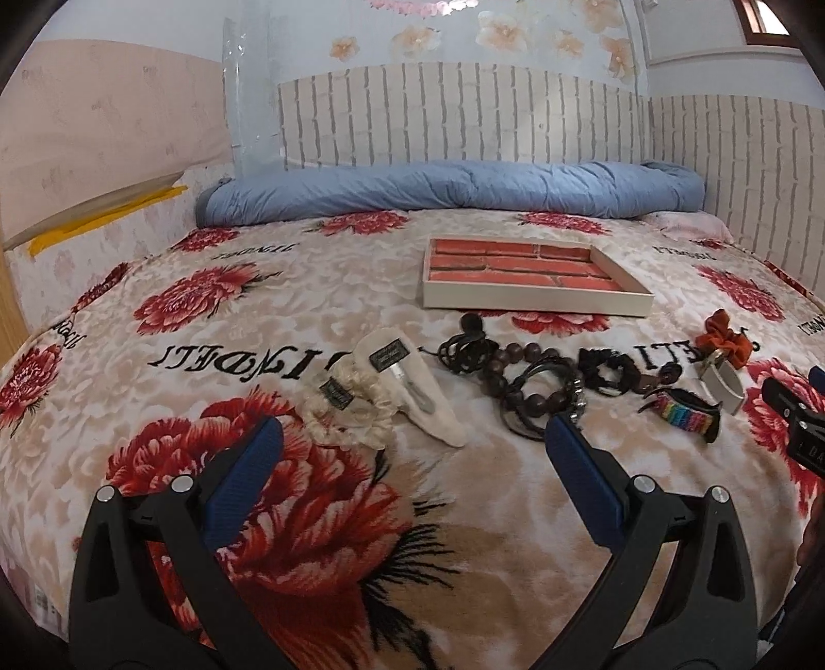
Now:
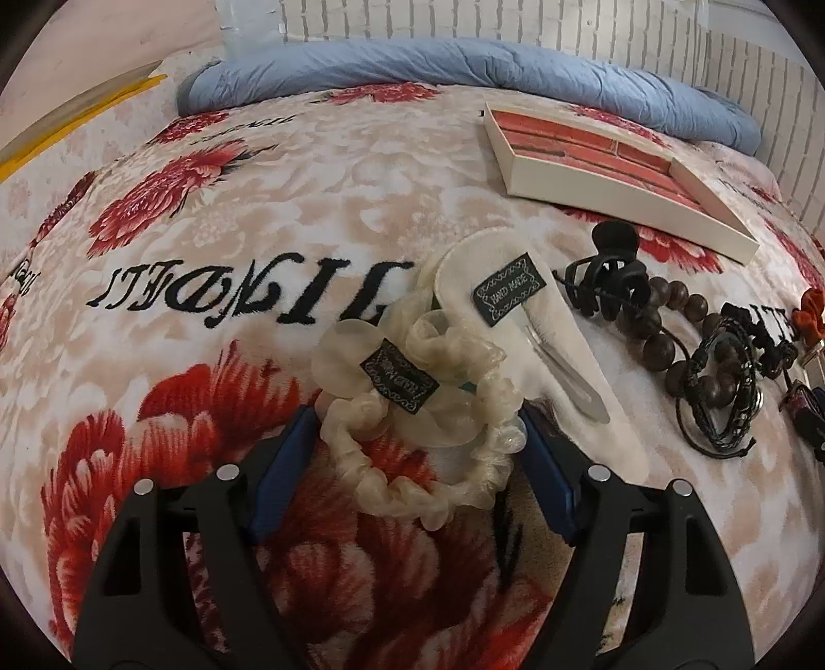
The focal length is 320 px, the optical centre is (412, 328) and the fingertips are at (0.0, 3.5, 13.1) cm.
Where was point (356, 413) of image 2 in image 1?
[316, 406]
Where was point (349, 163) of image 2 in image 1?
[328, 291]
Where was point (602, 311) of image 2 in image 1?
[460, 367]
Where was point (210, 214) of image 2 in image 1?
[237, 320]
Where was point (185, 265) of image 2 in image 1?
[225, 349]
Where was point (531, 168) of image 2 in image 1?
[438, 289]
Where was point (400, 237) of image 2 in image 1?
[352, 338]
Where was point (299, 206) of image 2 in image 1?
[295, 320]
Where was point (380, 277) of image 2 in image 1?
[337, 358]
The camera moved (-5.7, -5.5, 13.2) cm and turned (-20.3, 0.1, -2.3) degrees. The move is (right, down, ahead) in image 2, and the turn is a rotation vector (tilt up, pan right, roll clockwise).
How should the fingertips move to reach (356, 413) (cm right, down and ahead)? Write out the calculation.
Match in image 1: (316, 406)
Lens distortion: small
Corrected for the turn = (316, 406) rotated by (20.3, -0.1, 2.3) degrees = (317, 287)
Shift in y = 287 - 413 = -126 px
Pixels from centre = 287 - 328 = -41 px
Depth = (focal length · move down - pixels from centre · move ahead) / shift = (320 · (-5.5) - (-41) · 13.2) / (-126) = (-1760 - (-541.2)) / (-126) = -1218.8 / (-126) = 9.7 cm
Right of the camera = (x - centre x) · depth / focal length = (356 - 412) · 9.7 / 320 = -1.7 cm
Down from the camera = (y - centre y) · depth / focal length = (413 - 328) · 9.7 / 320 = 2.6 cm
Offset = (right, down, depth) - fingertips = (-1.7, 2.6, 9.7) - (0.0, 3.5, 13.1) = (-1.7, -0.9, -3.4) cm
Between the fingers? maybe
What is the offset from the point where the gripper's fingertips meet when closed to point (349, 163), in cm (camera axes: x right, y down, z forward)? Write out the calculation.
Match in image 1: (328, 291)
Lens distortion: too large to triangulate
Depth by eye ≈ 27.2 cm
Right of the camera ≈ -6.0 cm
Down from the camera ≈ -15.8 cm
Offset = (right, down, depth) - fingertips = (-6.0, -15.8, 27.2) - (0.0, 3.5, 13.1) = (-6.0, -19.3, 14.1) cm
Between the fingers? no
